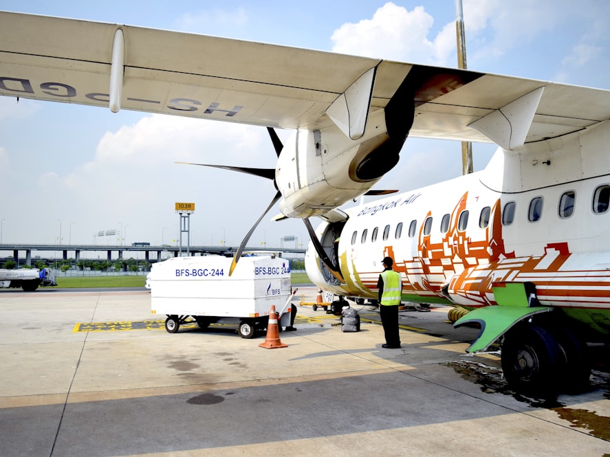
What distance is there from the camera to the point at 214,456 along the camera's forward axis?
14.1ft

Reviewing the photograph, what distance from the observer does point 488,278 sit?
764 cm

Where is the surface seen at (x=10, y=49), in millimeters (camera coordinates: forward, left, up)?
(4550, 2882, 1757)

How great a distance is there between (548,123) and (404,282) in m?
5.12

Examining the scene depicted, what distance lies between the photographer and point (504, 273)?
741 centimetres

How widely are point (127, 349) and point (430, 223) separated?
23.2ft

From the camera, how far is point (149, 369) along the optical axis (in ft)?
26.5

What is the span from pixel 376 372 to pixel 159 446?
4079mm

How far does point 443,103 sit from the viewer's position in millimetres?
6609

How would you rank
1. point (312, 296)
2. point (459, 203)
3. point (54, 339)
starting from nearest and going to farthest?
point (459, 203)
point (54, 339)
point (312, 296)

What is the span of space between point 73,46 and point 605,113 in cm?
666

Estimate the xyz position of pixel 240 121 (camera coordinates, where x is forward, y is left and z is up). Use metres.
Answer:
(7.02, 0.97, 1.60)

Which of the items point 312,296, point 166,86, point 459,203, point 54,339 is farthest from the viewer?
point 312,296

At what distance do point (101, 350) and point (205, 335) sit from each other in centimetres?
292

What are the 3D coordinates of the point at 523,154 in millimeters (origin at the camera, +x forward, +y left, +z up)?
(7769, -3605, 1217)

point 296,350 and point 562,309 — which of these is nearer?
point 562,309

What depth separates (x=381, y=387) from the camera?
673 centimetres

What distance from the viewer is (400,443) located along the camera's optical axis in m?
4.60

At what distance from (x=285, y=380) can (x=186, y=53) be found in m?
4.86

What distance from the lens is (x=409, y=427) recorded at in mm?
5074

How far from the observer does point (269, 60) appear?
5196 millimetres

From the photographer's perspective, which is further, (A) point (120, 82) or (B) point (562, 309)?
(B) point (562, 309)

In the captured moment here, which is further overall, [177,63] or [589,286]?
[589,286]
